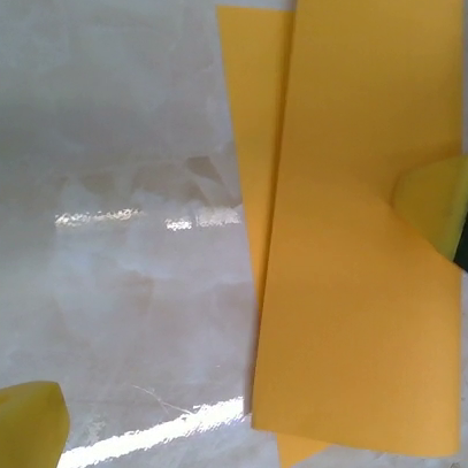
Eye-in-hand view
Q: How far off is the paper @ (x=358, y=369) from the hand's fingertips?
1. 7.3 inches
2. 3.7 inches
3. 28.0 inches
4. 14.3 inches
A: 2
